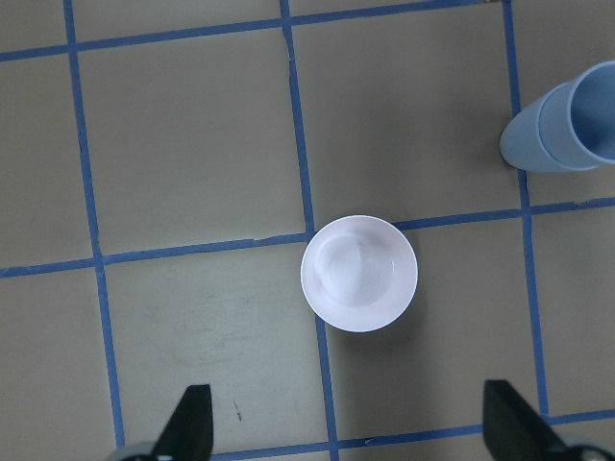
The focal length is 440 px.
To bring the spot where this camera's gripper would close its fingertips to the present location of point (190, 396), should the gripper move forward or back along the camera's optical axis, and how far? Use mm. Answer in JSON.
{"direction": "back", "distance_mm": 25}

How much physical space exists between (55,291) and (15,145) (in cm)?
17.0

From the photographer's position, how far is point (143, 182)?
497 mm

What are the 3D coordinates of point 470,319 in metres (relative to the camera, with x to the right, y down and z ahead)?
(0.178, 0.101, 0.500)

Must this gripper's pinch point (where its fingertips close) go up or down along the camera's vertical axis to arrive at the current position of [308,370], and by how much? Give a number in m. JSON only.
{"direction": "down", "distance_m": 0.101}

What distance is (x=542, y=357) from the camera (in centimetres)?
50.1

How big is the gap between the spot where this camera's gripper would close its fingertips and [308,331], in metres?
0.346

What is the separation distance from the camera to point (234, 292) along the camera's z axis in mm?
501

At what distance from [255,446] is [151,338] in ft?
0.559

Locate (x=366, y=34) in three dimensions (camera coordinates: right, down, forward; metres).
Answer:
(0.060, -0.216, 0.489)

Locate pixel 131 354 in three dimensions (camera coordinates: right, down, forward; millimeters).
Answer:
(-205, 142, 504)

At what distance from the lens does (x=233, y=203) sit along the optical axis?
0.498 metres

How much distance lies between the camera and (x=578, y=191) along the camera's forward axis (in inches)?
19.46

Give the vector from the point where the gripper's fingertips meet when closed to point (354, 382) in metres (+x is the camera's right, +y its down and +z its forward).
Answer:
(0.036, 0.115, 0.343)

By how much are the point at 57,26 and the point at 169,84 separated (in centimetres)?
14.1

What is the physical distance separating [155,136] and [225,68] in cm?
10.9

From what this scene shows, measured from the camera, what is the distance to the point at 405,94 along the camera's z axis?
49.2cm

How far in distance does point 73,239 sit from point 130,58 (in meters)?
0.212

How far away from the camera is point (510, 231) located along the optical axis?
0.496m

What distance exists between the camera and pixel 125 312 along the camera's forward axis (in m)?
0.502

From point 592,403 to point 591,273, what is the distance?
150 millimetres

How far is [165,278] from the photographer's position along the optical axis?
0.500 meters
